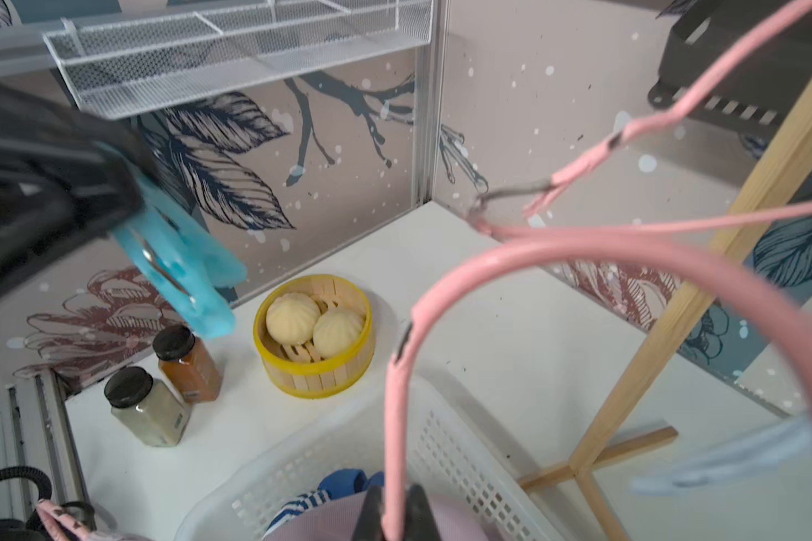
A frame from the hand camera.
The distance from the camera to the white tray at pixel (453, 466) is 0.372 metres.
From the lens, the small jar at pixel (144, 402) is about 0.408 metres away.
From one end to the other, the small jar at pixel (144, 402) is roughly 0.108 metres.
